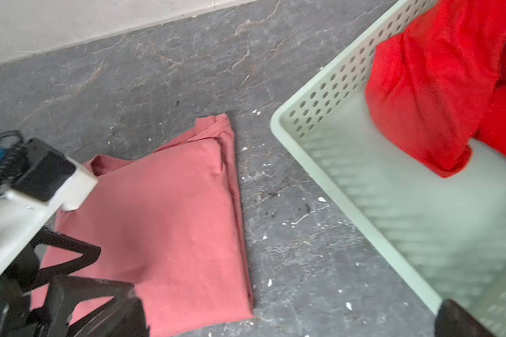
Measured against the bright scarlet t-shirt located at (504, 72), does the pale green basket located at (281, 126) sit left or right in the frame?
left

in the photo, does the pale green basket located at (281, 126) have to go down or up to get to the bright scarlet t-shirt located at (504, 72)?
up

